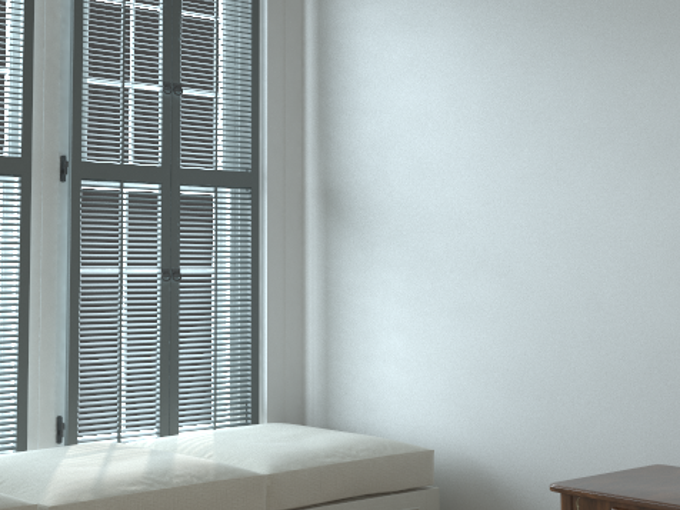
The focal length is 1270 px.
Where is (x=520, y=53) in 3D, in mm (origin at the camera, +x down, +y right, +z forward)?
(-674, 599, 4289)

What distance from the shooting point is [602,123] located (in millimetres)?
4078

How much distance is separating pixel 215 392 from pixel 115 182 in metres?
0.88

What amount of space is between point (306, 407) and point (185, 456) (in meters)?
1.18

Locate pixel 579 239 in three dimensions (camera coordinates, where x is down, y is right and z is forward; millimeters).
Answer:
(-55, 750, 4139)

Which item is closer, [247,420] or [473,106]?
[473,106]

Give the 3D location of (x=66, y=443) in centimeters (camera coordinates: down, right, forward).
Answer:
(63, -91, 421)

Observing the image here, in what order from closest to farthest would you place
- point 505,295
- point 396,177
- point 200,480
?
point 200,480, point 505,295, point 396,177

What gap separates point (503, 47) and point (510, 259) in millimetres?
713

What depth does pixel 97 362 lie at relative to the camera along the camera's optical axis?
4297mm

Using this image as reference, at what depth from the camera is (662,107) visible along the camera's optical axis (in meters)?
3.94

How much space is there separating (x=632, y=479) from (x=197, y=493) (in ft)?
3.86

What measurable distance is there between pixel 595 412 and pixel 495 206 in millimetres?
745

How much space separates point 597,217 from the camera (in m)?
4.09

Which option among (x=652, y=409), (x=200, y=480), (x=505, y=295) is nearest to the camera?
(x=200, y=480)

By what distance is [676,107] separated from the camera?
154 inches

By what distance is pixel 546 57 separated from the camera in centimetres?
422

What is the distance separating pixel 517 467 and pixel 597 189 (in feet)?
3.13

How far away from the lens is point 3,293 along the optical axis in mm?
4023

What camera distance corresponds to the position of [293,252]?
498 centimetres

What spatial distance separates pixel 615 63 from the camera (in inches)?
159

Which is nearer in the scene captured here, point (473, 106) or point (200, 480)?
point (200, 480)
